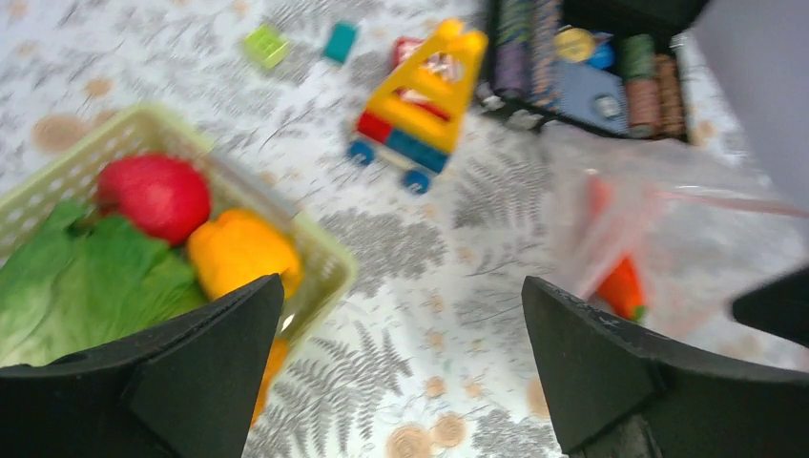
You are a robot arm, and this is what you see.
Prompt: Poking the yellow pepper at pixel <239, 250> so it drifts away from the block vehicle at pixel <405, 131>: left or right side, as the camera sees it?
Response: right

Prompt: If crop_x is updated from the yellow pepper at pixel <239, 250>'s center x to the block vehicle's center x, does the crop move toward the left or right?
Response: right

Prompt: Once the picture is rotated 180 degrees, which would have the smaller top-origin y pixel value, the block vehicle or the yellow pepper at pixel <239, 250>?
Response: the yellow pepper

Prompt: Are both of these false from the camera's view: 'the lettuce is left of the gripper' and 'the gripper is right of the lettuce'?
Response: no

Prompt: Suppose two copies of the pale green basket at pixel <147, 129> slid sideways at the same speed in opposite directions. Which way, right or left, is the one that exits the photo last going?
Response: right

Prompt: Dragging the pale green basket at pixel <147, 129> to the left in the image: toward the centre or away from the centre?
Response: away from the centre

